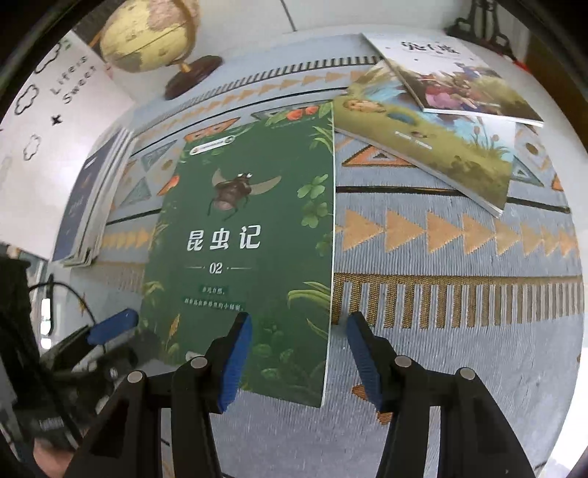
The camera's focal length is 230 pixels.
Query: What distance is point (326, 111) from the camera at? Roughly is fine.
Result: roughly 16 cm
Query: Tell me the distance between the camera and point (473, 310). Roughly is fine.
Result: roughly 10 cm
Query: Distance of point (287, 111) from the lens? Roughly is fine.
Result: roughly 18 cm
Query: For point (131, 339) and point (394, 209), which is farther from the camera?
Result: point (131, 339)
Query: Where along the depth axis is point (222, 261), counting from the camera? Roughly is fine.
Result: roughly 15 cm
